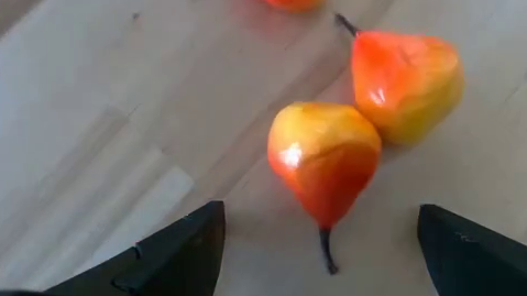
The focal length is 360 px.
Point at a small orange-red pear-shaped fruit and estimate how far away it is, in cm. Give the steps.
Pixel: (325, 142)
Endpoints: (297, 197), (380, 152)
Span in pixels = √((380 − 297)² + (197 − 152)²) = 94 px
Real span ≈ 2.4 cm
Distance = focal length × real span / span in pixels = 360 × 2.4 / 94 = 9.2 cm
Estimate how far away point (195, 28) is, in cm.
12.2
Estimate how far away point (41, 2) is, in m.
0.125
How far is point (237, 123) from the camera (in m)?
0.116
